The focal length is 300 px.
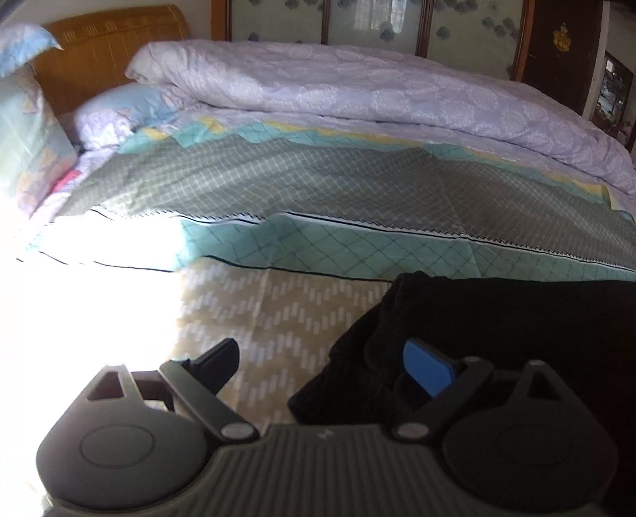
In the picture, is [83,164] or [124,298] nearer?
[124,298]

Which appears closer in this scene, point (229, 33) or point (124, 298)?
point (124, 298)

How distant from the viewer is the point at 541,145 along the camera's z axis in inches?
25.58

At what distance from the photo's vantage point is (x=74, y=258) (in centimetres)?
27.3

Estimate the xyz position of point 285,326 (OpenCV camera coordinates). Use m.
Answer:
(-0.033, 0.043, 0.241)

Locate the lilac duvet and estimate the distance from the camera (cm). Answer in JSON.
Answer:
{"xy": [358, 88], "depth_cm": 65.6}

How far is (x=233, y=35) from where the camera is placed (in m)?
1.45

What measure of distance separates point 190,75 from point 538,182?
918mm

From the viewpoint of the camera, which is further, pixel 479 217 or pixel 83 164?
pixel 83 164

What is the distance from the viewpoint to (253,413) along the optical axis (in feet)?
0.62

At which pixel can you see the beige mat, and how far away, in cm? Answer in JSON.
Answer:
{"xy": [278, 310], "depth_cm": 25.1}

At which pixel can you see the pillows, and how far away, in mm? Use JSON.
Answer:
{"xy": [115, 107], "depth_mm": 491}

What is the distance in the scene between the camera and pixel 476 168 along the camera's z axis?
0.48 meters

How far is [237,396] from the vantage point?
195mm

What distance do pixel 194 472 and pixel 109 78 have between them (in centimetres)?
121.2

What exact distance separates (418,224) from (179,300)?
0.926ft

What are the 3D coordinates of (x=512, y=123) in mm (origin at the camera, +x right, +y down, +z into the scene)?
(541, -435, 648)

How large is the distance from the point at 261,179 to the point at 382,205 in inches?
6.49

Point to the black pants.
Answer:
[497, 330]

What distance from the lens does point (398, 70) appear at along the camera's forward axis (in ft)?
2.34

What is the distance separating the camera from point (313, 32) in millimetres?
1436

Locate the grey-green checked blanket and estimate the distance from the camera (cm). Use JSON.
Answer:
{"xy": [318, 187], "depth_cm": 38.1}
